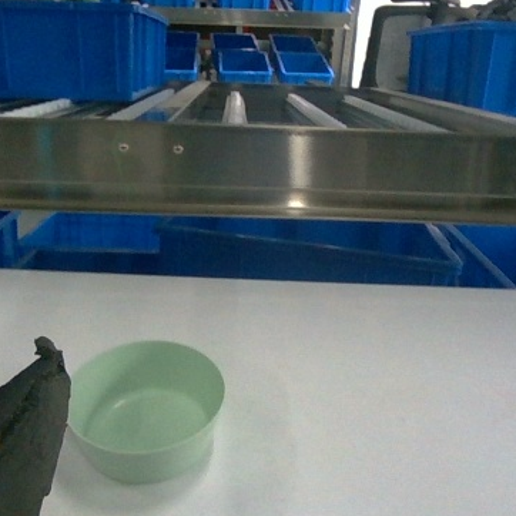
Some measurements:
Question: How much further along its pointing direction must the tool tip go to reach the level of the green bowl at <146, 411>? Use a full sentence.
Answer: Along the gripper's pointing direction, the green bowl at <146, 411> lies ahead of the fingertips by 25.3 centimeters.

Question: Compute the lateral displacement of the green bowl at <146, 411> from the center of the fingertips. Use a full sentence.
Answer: The lateral move that lines the hand up with the green bowl at <146, 411> is 9.9 centimeters to the left.

